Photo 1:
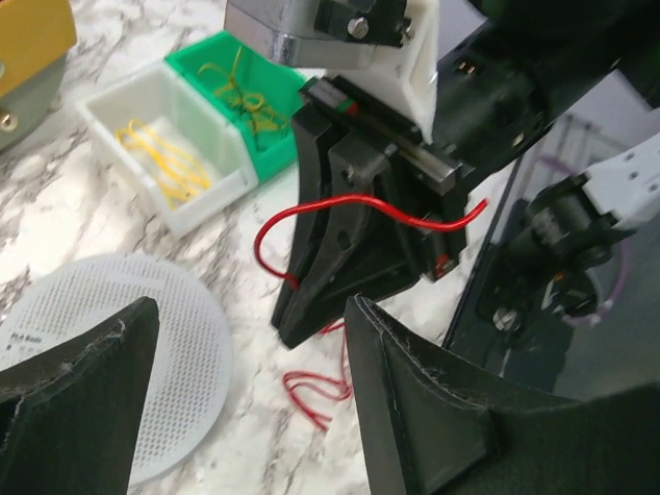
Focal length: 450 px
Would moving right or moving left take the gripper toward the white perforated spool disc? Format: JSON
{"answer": "left"}
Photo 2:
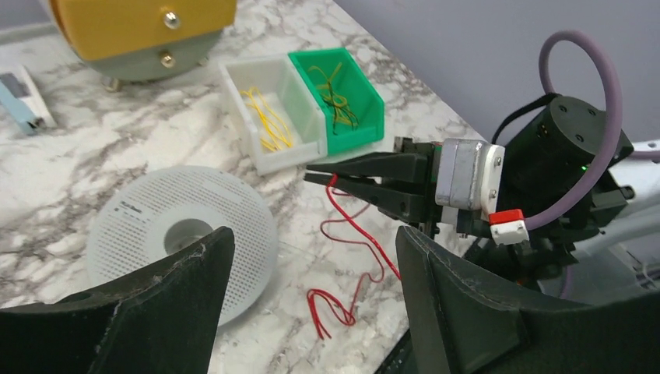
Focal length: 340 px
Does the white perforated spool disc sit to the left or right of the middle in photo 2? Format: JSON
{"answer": "left"}
